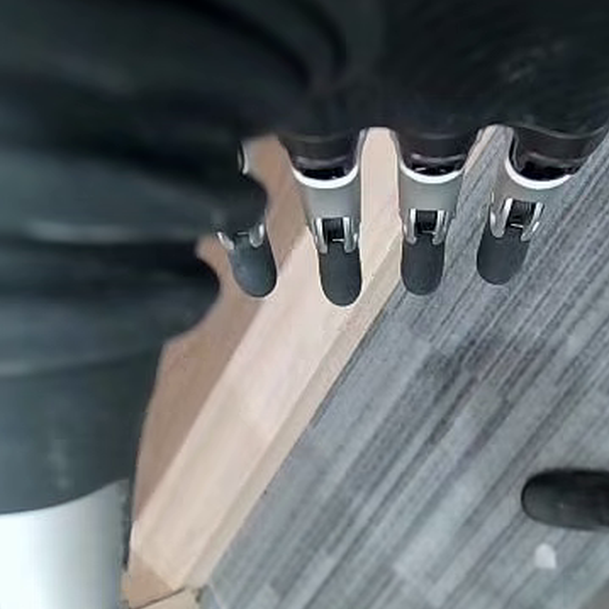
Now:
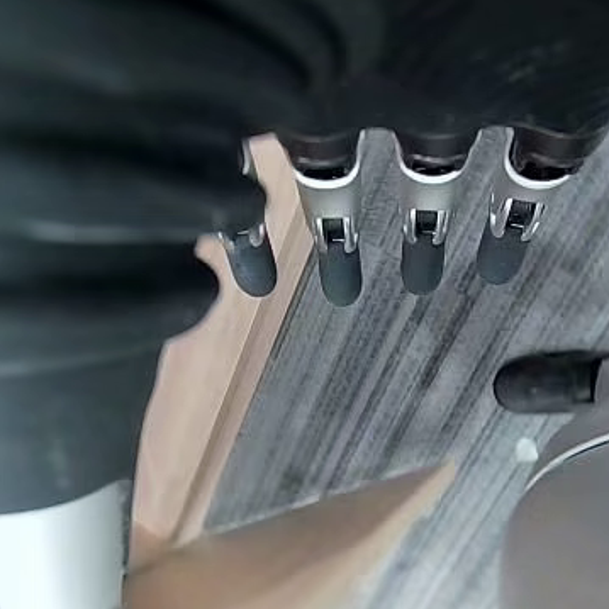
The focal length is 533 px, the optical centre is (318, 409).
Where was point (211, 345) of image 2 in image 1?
[259, 404]
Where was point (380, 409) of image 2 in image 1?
[406, 492]
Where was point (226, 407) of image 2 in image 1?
[259, 467]
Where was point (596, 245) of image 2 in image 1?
out of view
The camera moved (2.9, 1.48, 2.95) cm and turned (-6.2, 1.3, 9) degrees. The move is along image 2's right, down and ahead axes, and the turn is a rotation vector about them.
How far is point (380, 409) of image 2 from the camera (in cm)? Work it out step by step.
Same point in image 1: (406, 492)
Lens distortion: small
Corrected for the turn = (406, 492) rotated by (6.2, -1.3, -9) degrees = (400, 420)
Disparity in x = 400 - 380 = 20 px
Pixels from centre = 400 - 318 = 82 px
Depth = (focal length * move right - pixels from centre * move ahead) / disparity = (533 * 2.9 - 82 * 2.95) / 20 = (1545.7 - 241.9) / 20 = 1303.8 / 20 = 65.2 cm
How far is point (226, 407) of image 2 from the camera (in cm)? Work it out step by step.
Same point in image 1: (259, 467)
Lens distortion: small
Corrected for the turn = (259, 467) rotated by (6.2, -1.3, -9) degrees = (252, 419)
Disparity in x = 252 - 226 = 26 px
Pixels from centre = 252 - 318 = -66 px
Depth = (focal length * move right - pixels from centre * move ahead) / disparity = (533 * 2.9 - (-66) * 2.95) / 26 = (1545.7 - (-194.7)) / 26 = 1740.4 / 26 = 66.9 cm
